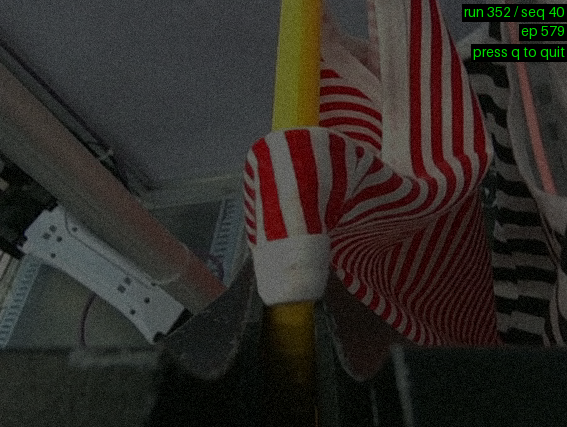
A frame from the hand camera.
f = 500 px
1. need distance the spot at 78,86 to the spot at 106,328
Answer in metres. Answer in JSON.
{"answer_m": 0.346}
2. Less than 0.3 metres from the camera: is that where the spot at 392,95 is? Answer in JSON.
{"answer": true}
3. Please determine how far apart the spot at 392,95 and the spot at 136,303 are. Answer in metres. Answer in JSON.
{"answer_m": 0.408}
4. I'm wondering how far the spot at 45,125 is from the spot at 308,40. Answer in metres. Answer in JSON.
{"answer_m": 0.088}
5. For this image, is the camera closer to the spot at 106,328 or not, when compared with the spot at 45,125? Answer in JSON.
{"answer": false}
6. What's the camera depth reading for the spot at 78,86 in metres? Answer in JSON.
{"answer_m": 0.687}
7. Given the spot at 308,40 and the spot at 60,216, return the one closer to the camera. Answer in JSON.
{"answer": "spot at 308,40"}
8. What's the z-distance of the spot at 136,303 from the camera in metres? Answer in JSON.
{"answer_m": 0.504}
